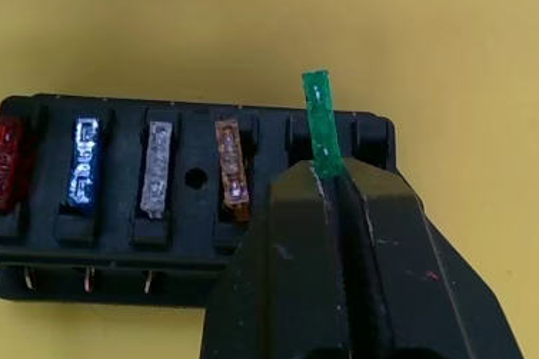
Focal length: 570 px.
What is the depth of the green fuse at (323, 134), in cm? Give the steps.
True size ≈ 2.0 cm
Endpoints: (315, 72), (330, 178)
Size in the image = √((330 - 315)² + (178 - 72)²) = 107 px
Distance = focal length · true size / size in the image = 570 · 2.0 / 107 = 10.7 cm
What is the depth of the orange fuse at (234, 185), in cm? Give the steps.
True size ≈ 2.2 cm
Endpoints: (227, 121), (238, 220)
Size in the image = √((238 - 227)² + (220 - 121)²) = 100 px
Distance = focal length · true size / size in the image = 570 · 2.2 / 100 = 12.5 cm
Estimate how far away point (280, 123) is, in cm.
13.1
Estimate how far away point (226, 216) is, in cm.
12.2
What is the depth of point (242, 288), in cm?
6.7
